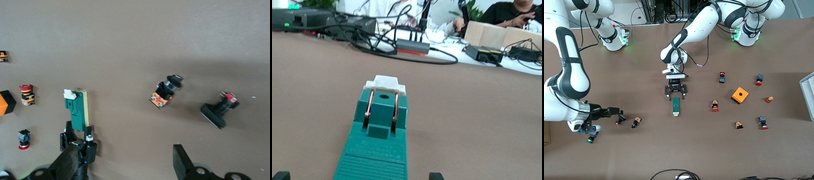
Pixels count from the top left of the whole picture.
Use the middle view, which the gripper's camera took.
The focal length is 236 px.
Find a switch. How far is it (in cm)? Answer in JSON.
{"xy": [372, 158], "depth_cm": 15.3}
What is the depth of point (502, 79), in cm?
51.5
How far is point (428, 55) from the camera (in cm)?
64.6
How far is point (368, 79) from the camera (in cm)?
39.0
